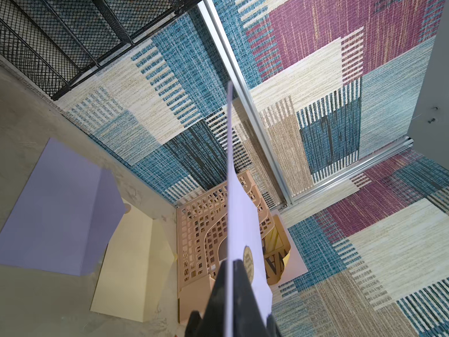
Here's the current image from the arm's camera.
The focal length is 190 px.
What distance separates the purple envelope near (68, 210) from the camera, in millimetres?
333 mm

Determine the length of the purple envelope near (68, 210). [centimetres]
21.7 cm

